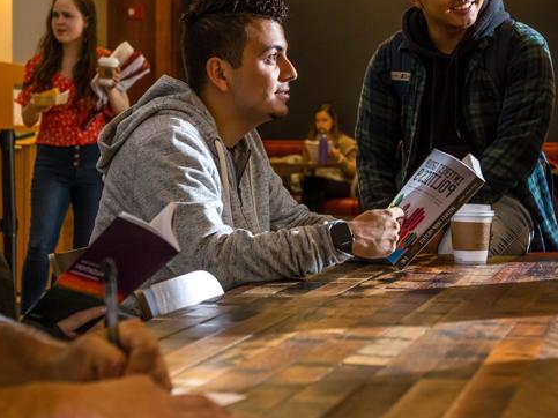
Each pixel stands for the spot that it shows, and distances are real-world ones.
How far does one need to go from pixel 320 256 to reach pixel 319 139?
758cm

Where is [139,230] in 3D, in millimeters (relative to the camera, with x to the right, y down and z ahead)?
(-190, 29, 1743)

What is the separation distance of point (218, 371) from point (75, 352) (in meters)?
0.23

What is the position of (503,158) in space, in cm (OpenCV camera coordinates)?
(60, -14, 342)

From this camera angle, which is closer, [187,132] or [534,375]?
[534,375]

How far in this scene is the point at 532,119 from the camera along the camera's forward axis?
136 inches

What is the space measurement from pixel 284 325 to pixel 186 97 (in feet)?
3.43

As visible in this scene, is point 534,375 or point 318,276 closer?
point 534,375

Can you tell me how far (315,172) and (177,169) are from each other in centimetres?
721

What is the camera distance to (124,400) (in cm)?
111

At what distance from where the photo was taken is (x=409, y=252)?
8.81ft

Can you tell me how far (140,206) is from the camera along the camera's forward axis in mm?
2575

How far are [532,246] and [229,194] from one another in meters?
1.17

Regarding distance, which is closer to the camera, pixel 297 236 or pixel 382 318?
pixel 382 318

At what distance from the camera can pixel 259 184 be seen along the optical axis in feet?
9.89

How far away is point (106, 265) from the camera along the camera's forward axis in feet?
4.29

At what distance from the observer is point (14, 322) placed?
4.73 feet

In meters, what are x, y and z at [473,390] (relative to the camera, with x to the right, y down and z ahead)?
(0.21, 0.20, 1.37)

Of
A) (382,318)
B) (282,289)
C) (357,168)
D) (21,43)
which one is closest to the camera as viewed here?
(382,318)

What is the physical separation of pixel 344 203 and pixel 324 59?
9.91 ft

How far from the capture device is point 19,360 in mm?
1353

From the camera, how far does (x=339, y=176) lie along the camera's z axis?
31.9 feet

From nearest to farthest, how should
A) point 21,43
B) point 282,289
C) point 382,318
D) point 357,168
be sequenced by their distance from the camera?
point 382,318
point 282,289
point 357,168
point 21,43
